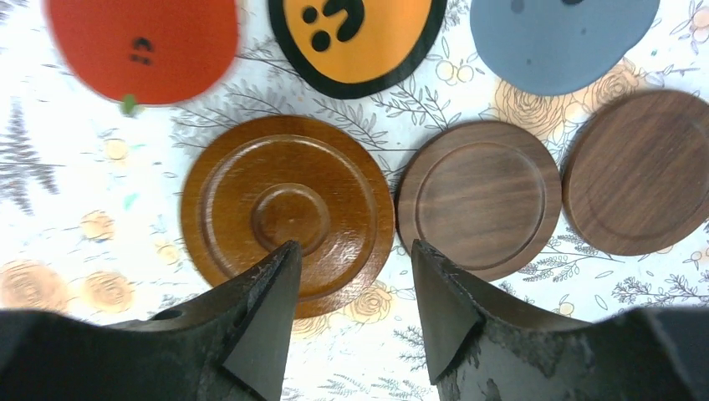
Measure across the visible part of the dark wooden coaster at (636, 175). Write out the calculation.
True size ≈ 8.8 cm
Opposite edges: (636, 95), (636, 255)
Apparent size = 255 − 95 = 160 px
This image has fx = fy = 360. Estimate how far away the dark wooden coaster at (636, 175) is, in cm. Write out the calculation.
Depth = focal length × true size ÷ apparent size = 360 × 8.8 ÷ 160 = 19.8 cm
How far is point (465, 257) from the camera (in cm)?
20.1
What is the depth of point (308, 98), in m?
0.179
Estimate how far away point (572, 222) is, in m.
0.197
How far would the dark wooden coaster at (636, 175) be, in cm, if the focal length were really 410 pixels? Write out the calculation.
Depth = focal length × true size ÷ apparent size = 410 × 8.8 ÷ 160 = 22.6 cm
